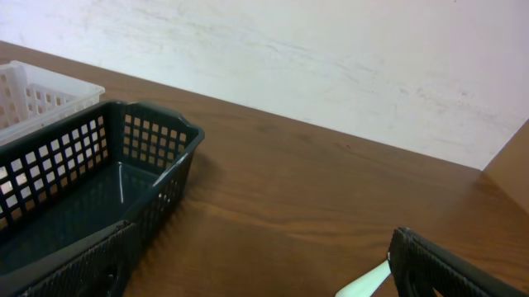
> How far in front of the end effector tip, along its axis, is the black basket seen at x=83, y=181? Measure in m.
0.19 metres
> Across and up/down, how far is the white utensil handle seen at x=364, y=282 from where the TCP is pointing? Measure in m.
right: 0.11 metres; down: 0.19 metres
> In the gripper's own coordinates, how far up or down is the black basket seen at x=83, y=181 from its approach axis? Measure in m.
down: 0.09 metres
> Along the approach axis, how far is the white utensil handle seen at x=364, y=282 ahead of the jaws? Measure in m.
0.13 metres
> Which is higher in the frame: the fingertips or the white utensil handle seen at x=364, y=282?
the fingertips
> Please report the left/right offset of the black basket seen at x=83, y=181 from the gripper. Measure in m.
left: 0.21 metres
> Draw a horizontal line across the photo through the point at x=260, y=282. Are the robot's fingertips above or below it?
above
